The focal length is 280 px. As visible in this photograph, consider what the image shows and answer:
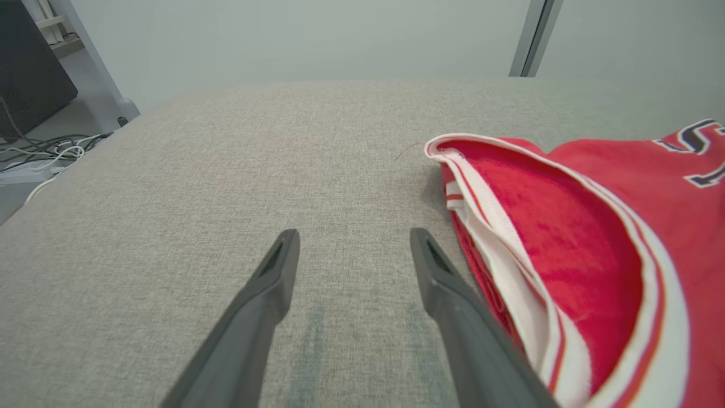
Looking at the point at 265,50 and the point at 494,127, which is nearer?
the point at 494,127

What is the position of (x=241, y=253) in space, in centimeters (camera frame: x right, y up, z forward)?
(-6.9, -2.1, 16.0)

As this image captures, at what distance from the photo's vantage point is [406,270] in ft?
0.484

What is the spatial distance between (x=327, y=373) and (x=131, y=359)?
9.4cm

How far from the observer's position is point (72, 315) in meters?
0.141

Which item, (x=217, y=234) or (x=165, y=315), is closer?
(x=165, y=315)

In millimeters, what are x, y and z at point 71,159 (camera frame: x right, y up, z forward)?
(-985, 198, 896)

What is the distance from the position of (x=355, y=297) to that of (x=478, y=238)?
6.7 centimetres

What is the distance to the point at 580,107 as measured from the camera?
26.8cm

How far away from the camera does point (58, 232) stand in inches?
7.31

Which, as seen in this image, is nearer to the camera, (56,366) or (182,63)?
(56,366)

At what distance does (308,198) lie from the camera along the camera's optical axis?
18.8 cm

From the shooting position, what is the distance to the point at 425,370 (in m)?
0.118

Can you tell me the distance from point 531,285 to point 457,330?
0.069 metres

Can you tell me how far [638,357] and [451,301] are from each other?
7.8cm

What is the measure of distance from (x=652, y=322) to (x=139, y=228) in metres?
0.267

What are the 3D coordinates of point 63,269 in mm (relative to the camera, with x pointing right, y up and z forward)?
(-183, -32, 162)

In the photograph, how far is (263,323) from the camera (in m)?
0.072

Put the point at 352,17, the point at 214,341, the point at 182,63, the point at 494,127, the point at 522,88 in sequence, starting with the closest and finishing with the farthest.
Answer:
the point at 214,341 → the point at 494,127 → the point at 522,88 → the point at 352,17 → the point at 182,63

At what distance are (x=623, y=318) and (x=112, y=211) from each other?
29.8 cm

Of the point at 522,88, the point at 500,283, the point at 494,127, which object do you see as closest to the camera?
the point at 500,283

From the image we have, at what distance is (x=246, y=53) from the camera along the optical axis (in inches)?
24.25

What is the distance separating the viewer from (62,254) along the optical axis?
0.171 m
